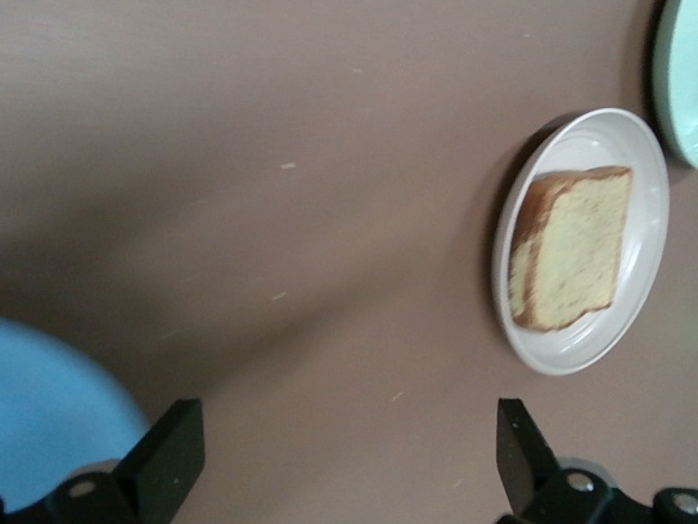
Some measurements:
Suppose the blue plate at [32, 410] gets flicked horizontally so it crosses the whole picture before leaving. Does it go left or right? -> Right.
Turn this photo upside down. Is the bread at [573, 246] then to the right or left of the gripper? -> Left.
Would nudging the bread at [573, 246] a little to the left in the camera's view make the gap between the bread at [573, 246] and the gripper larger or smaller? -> Smaller.
